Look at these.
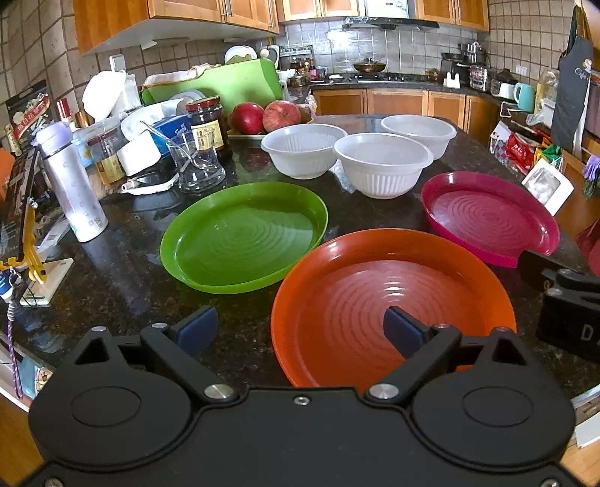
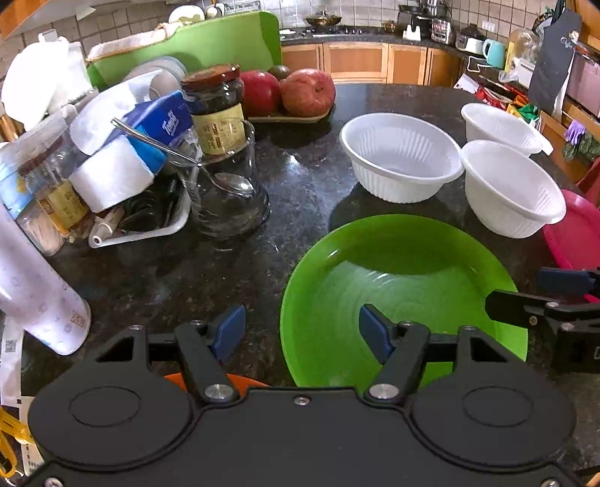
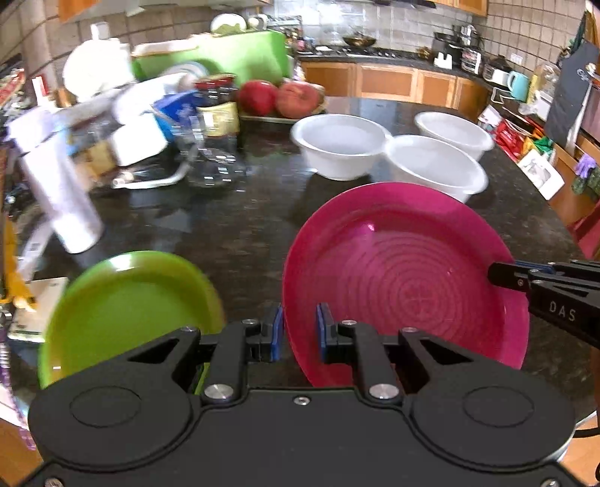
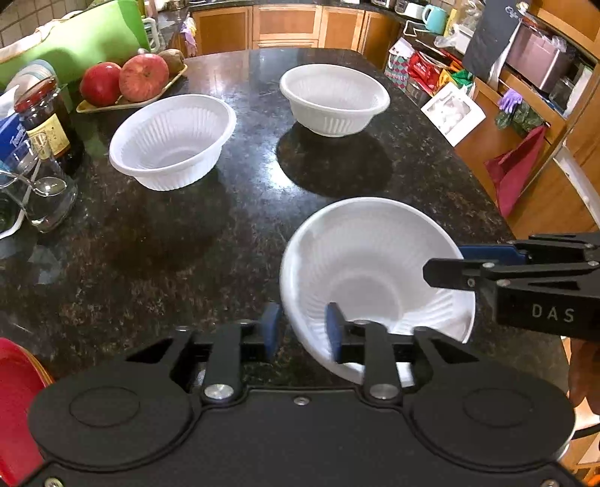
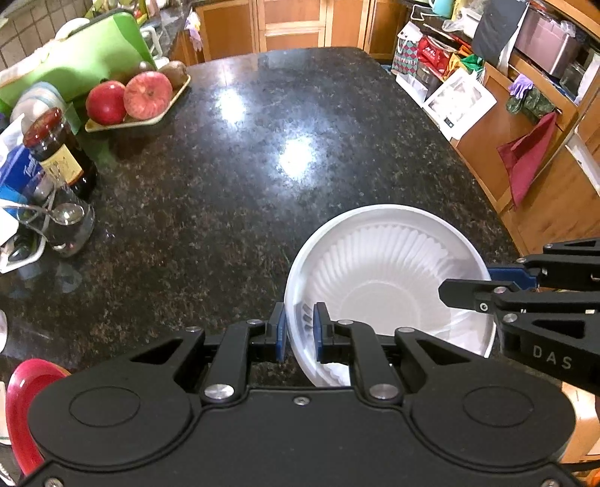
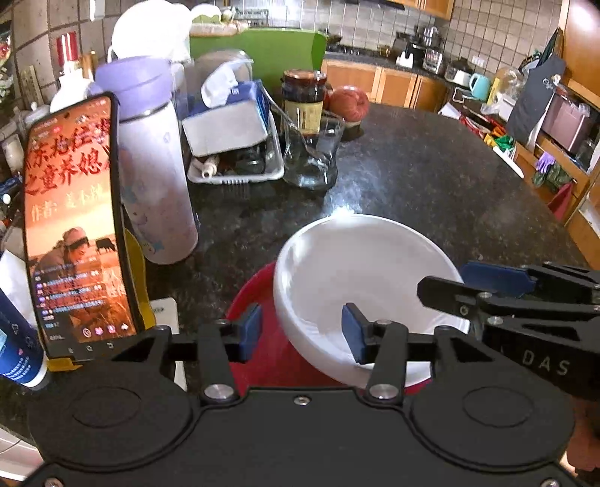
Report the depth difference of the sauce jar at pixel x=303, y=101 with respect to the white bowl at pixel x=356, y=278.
7.4 inches
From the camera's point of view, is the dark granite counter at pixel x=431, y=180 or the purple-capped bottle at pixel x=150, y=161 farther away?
the dark granite counter
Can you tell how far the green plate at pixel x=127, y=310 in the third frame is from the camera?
8.4 inches
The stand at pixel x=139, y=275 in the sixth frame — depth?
5.6 inches
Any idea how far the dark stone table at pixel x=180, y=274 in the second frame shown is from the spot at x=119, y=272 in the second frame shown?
3.0 inches
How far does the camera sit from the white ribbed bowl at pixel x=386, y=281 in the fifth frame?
7.2 inches
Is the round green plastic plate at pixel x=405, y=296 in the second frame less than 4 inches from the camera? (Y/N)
N
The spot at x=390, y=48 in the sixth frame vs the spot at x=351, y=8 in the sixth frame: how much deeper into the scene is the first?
13.2 inches
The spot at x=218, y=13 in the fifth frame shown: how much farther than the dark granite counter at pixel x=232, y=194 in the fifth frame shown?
49.7 inches
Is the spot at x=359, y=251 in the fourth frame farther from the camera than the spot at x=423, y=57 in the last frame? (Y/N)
N
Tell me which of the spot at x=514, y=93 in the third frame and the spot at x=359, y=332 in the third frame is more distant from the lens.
the spot at x=514, y=93 in the third frame
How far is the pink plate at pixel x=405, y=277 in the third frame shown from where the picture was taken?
7.0 inches
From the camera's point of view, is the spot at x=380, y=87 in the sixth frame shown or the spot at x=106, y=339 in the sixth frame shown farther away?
the spot at x=380, y=87 in the sixth frame shown
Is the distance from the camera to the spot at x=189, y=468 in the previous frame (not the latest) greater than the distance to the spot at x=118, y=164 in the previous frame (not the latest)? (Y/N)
N
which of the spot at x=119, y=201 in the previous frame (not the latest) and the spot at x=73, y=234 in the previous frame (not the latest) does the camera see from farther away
the spot at x=119, y=201 in the previous frame (not the latest)
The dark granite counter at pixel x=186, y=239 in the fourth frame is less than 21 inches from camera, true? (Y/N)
Y
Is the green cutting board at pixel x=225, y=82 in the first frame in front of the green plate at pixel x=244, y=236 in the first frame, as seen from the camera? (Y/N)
N
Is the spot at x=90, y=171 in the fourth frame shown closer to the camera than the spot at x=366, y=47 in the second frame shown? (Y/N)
Y
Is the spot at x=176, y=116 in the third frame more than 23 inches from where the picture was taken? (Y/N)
N
